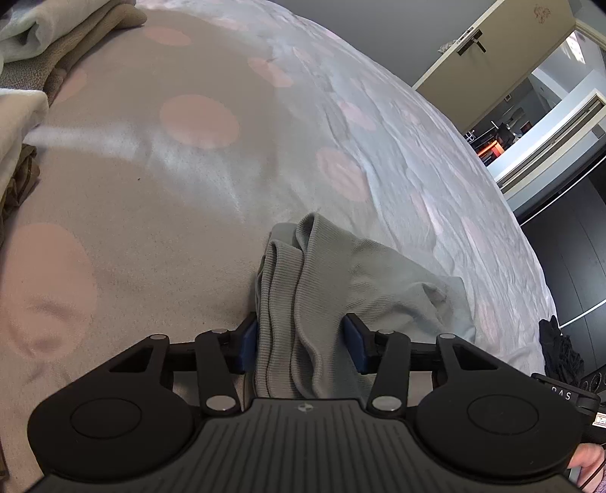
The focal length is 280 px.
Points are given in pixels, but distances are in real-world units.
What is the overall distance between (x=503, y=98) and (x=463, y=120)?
18.22 inches

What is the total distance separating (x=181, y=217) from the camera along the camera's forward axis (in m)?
0.158

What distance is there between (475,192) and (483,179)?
10.09 inches

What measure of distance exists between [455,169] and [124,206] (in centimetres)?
64.3

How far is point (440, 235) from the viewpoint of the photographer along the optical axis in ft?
1.128

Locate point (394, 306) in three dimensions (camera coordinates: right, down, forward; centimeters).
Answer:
(5.9, 3.4, 17.6)

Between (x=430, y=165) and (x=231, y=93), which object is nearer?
(x=231, y=93)

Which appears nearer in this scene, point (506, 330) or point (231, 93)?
point (231, 93)

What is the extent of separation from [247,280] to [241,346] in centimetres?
6.5

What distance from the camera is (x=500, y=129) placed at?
10.622ft

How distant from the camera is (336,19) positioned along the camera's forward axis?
1.236 m

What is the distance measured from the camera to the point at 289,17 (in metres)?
0.642

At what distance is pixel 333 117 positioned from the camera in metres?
0.342

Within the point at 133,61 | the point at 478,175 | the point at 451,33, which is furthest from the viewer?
the point at 451,33

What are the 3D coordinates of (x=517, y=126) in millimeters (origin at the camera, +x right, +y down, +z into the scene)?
(4148, -2476, 3905)

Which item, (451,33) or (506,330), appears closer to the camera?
(506,330)

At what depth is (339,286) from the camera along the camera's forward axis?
0.523ft

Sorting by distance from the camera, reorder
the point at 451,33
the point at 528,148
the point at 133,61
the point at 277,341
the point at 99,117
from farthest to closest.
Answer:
the point at 528,148
the point at 451,33
the point at 133,61
the point at 99,117
the point at 277,341

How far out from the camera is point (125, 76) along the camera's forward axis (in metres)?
0.181

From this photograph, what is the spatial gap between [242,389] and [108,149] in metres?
0.170

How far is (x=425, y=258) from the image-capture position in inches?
11.53

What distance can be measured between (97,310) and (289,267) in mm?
102

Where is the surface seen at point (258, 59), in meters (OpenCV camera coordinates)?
(-0.064, -0.273, 0.327)
